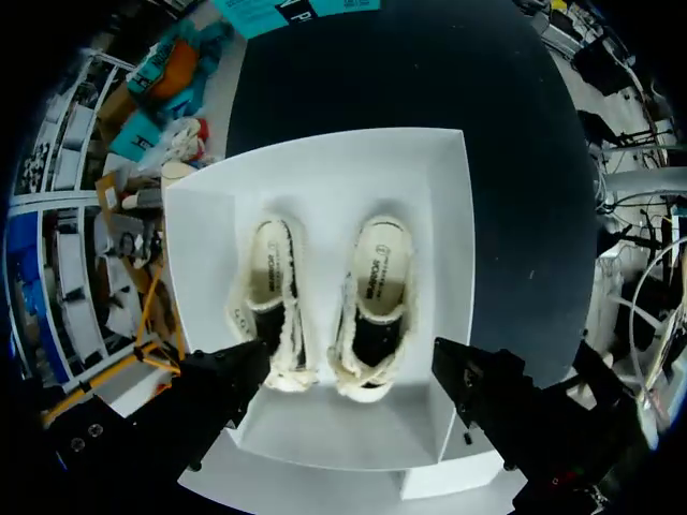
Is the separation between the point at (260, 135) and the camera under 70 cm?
Yes
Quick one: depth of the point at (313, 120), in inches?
The point at (313, 120) sits about 11.0 in away.
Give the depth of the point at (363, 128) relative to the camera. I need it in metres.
It's roughly 0.274 m from the lens.
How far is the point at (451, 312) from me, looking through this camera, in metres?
I'd say 0.219 m.
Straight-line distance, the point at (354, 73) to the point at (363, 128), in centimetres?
Best guess: 10.9 cm.
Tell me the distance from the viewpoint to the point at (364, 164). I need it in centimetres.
23.5 cm or so.
